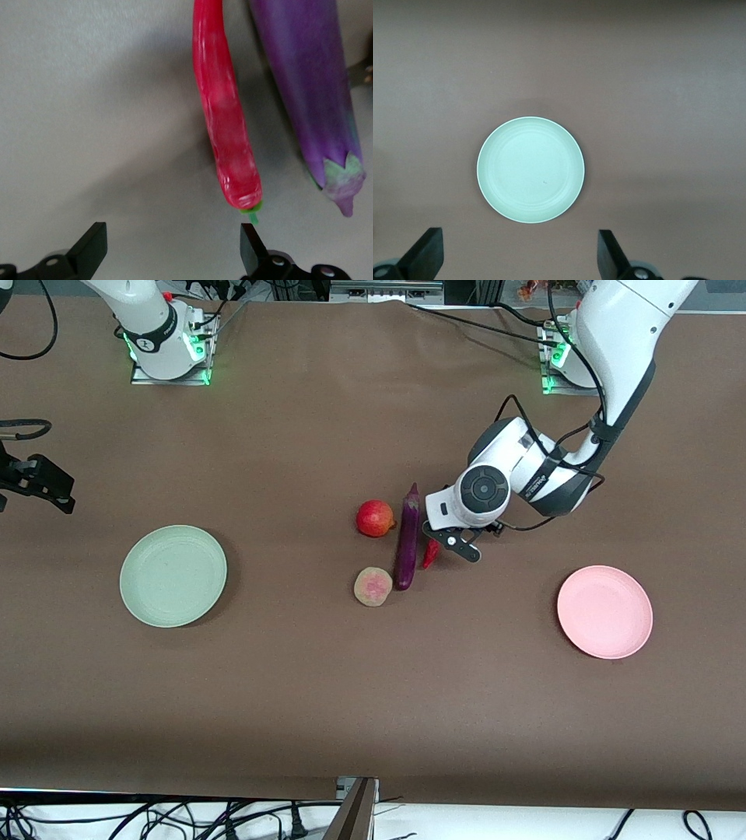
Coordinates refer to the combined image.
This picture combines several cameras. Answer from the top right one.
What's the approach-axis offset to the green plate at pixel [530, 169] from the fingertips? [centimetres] 40 centimetres
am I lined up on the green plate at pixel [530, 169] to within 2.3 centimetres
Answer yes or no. No
